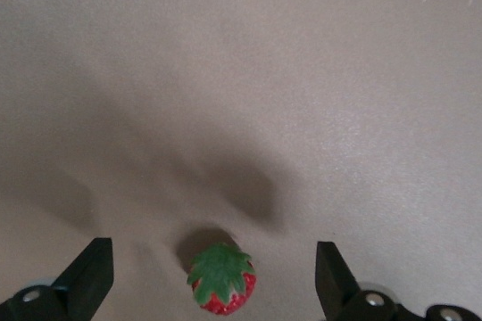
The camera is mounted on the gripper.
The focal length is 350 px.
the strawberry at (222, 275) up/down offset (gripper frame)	Down by 0.1 in
